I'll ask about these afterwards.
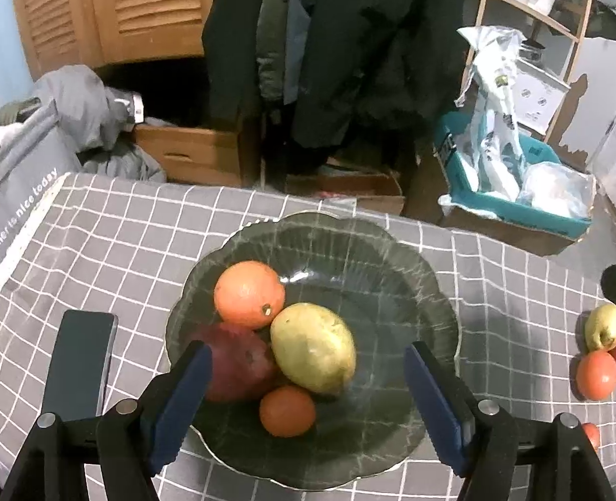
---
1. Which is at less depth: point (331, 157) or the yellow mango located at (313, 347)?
Pretty sure it's the yellow mango located at (313, 347).
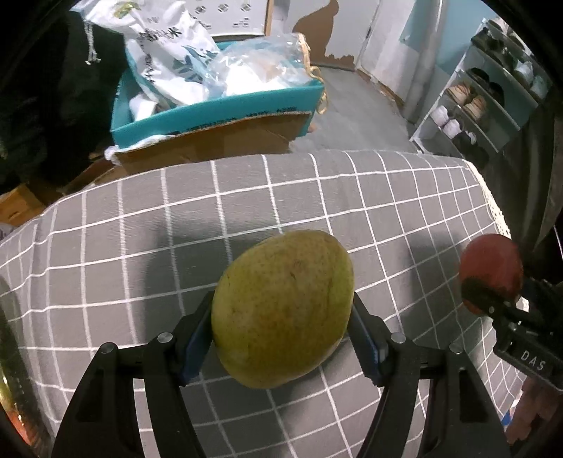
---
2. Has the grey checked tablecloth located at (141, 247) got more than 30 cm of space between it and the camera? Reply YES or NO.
NO
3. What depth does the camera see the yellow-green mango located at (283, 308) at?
6.9 cm.
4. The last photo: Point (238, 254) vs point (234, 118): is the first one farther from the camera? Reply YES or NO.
NO
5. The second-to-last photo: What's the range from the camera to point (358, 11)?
Looks like 33.7 cm.
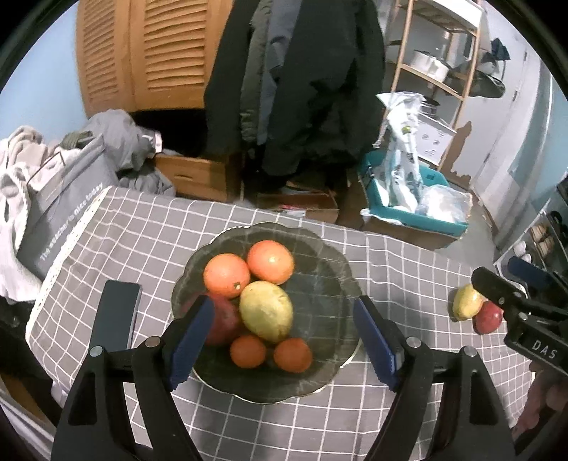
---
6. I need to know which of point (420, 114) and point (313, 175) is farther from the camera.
point (313, 175)
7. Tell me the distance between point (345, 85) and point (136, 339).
About 70.2 cm.
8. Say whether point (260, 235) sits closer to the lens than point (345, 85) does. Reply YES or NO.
YES
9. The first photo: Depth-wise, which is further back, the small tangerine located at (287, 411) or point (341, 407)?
point (341, 407)
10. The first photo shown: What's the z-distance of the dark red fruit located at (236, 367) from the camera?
About 20.4 cm from the camera.
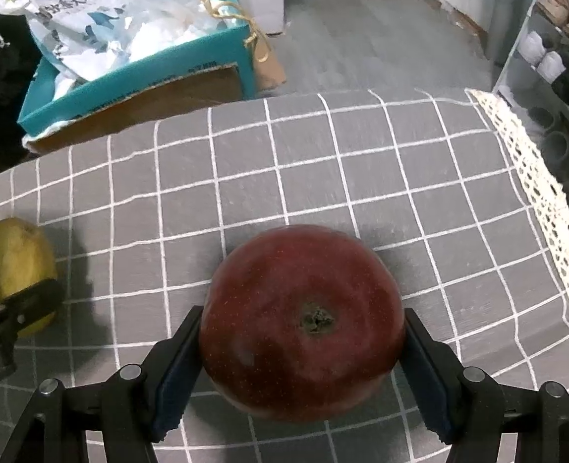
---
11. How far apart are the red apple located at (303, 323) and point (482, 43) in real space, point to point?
Approximately 149.1 cm.
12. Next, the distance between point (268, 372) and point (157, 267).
The distance is about 13.2 cm.
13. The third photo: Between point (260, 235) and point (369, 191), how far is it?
About 35.8 cm, straight-line.
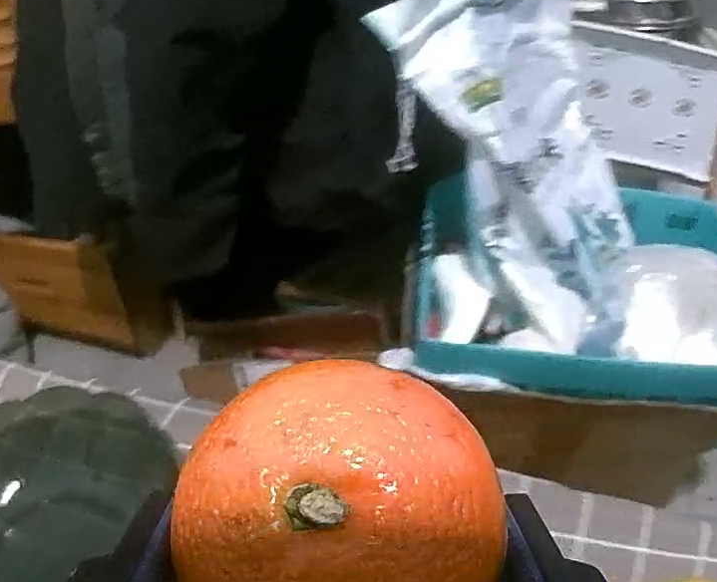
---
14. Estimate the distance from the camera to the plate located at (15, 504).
I'd say 36.4 cm.
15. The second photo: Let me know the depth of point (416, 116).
Approximately 97.4 cm.
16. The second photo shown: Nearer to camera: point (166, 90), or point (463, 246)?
Going with point (463, 246).
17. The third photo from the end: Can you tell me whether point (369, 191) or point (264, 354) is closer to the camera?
That would be point (264, 354).
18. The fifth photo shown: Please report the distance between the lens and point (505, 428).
The depth is 54.7 cm.
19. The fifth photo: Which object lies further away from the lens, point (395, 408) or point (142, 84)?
It's point (142, 84).
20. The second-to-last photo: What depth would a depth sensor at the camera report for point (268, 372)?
7.4 cm.
